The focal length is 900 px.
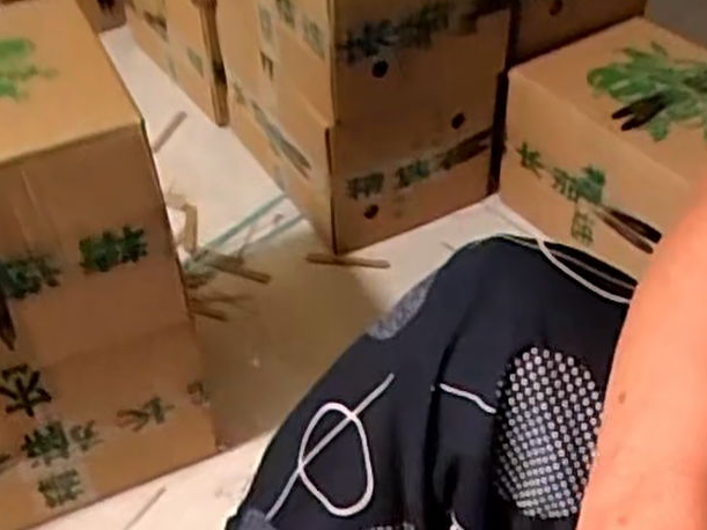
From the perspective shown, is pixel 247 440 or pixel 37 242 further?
pixel 247 440

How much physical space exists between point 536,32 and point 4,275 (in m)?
0.617

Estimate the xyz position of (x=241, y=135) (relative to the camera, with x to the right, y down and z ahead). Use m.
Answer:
(-0.140, -0.161, 1.136)

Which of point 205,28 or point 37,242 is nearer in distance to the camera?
point 37,242

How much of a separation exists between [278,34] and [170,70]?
340 mm

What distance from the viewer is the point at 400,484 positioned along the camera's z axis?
0.423m

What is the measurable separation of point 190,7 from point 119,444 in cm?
57.1

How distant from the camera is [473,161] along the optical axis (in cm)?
102.7

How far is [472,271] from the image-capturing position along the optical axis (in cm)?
40.0

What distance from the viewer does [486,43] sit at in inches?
35.98

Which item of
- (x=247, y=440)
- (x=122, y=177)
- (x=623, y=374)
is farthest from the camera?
(x=247, y=440)

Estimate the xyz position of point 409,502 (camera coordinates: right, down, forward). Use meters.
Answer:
(0.026, 0.113, 0.424)

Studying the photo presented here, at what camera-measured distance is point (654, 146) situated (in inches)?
34.27

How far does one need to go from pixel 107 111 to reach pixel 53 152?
4.2 centimetres

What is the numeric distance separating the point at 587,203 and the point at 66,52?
0.539 meters

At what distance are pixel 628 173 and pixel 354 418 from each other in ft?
1.789

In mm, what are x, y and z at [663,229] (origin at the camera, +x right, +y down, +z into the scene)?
(307, -35, 874)

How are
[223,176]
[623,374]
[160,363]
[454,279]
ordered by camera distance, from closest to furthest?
[623,374] < [454,279] < [160,363] < [223,176]

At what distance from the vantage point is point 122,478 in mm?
779

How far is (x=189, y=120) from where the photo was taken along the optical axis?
48.01 inches

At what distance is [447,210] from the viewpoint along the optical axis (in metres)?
1.054

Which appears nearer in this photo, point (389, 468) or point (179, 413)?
point (389, 468)

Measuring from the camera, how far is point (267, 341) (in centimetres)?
96.2
